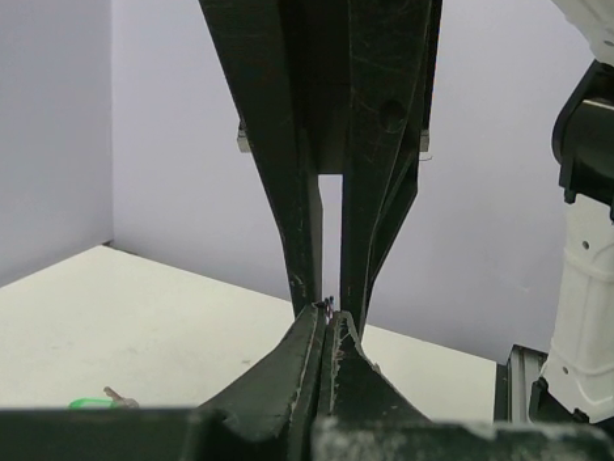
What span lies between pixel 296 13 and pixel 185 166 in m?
0.766

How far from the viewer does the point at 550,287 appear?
2.384ft

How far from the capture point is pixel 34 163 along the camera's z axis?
78.9 cm

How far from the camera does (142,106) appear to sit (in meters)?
0.889

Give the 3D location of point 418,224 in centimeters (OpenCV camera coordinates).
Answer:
(16.9, -0.9, 77.2)

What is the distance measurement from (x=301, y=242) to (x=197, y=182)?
74.9cm

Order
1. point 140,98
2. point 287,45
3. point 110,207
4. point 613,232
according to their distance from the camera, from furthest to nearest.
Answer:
point 110,207 → point 140,98 → point 613,232 → point 287,45

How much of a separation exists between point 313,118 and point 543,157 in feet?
1.971

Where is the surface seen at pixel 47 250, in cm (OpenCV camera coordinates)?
(-41.4, 3.4, 85.1)

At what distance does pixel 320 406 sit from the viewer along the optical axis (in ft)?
0.265

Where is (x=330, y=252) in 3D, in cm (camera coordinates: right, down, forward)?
(3.7, 3.4, 80.2)

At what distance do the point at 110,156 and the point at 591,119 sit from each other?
0.799m

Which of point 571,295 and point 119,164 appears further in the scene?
point 119,164

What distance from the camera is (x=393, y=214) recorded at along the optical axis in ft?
0.668

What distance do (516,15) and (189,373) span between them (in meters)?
0.608

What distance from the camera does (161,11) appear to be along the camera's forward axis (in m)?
0.827

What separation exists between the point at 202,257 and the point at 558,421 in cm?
65.4

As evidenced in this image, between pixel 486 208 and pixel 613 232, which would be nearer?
pixel 613 232

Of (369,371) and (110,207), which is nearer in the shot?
(369,371)

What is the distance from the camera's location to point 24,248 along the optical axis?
807 millimetres

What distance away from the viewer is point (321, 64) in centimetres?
16.6

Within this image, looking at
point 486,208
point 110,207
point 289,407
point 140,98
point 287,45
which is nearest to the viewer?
point 289,407

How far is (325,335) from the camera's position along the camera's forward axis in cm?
11.8
